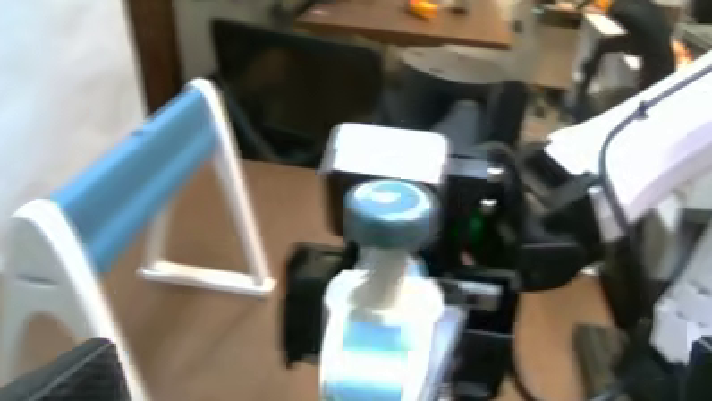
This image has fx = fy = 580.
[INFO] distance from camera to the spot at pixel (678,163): 334 mm
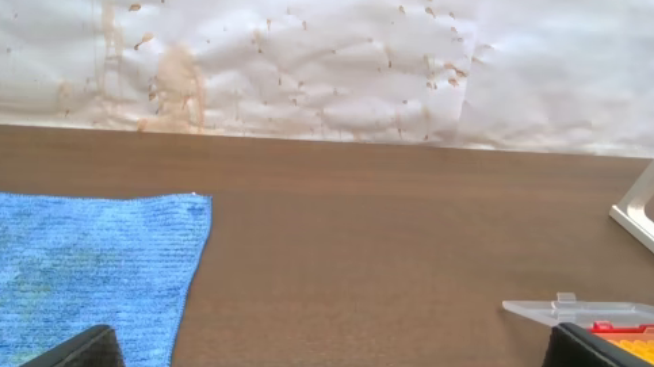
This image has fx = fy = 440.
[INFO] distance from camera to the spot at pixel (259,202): 468 mm
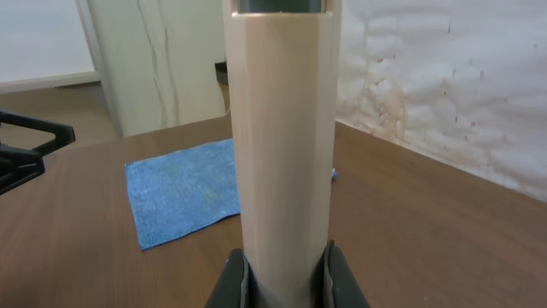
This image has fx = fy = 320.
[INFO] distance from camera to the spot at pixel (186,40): 1508 mm
